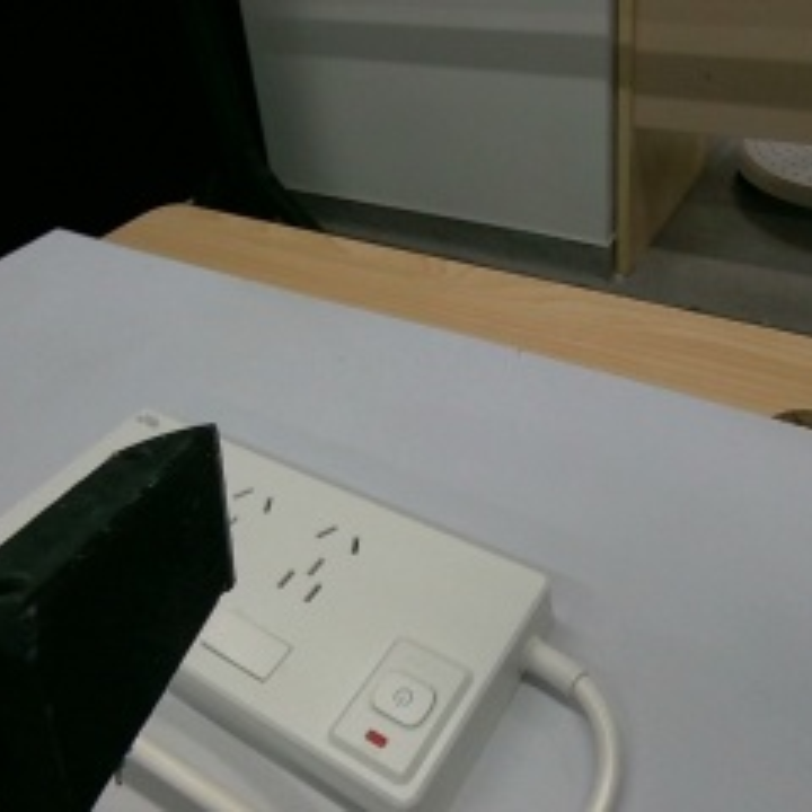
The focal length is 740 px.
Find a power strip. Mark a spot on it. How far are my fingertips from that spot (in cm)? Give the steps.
Where the fingertips would meet: at (544, 448), depth ≈ 11.2 cm
Power strip: at (353, 664), depth ≈ 23.0 cm
Ahead = object depth − fingertip depth = 23.0 − 11.2 = 11.8 cm
Right of the fingertips ≈ -5.0 cm
Down from the fingertips ≈ 7.5 cm
Straight-line distance = √(ahead² + right² + down²) = √(11.8² + (-5.0)² + 7.5²) = 14.8 cm
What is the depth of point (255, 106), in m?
1.635
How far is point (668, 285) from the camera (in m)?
1.502
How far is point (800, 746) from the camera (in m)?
0.222
